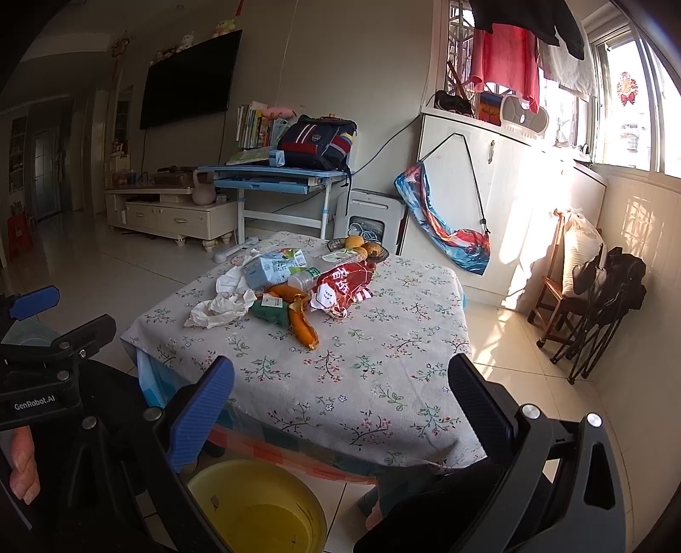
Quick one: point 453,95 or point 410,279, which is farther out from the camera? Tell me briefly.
Between point 453,95 and point 410,279, the one that lies farther from the camera is point 453,95.
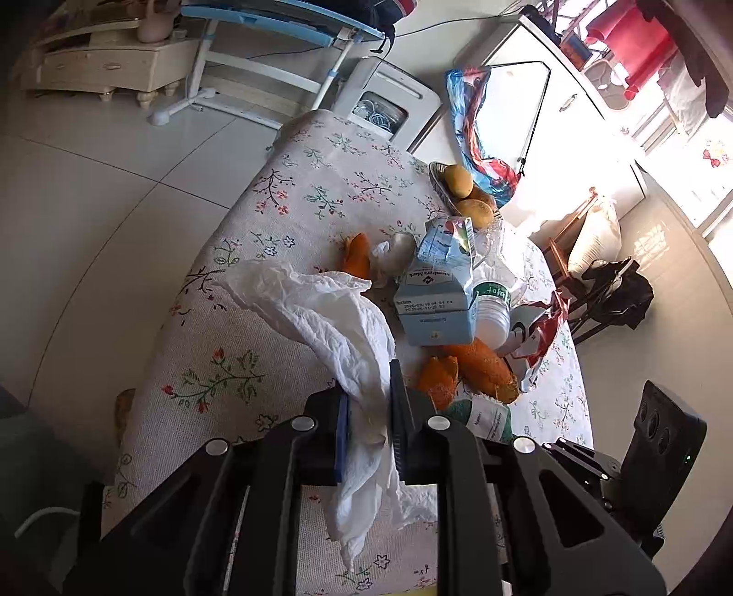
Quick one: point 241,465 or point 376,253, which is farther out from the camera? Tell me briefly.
Between point 241,465 and point 376,253, the one that lies farther from the camera is point 376,253.
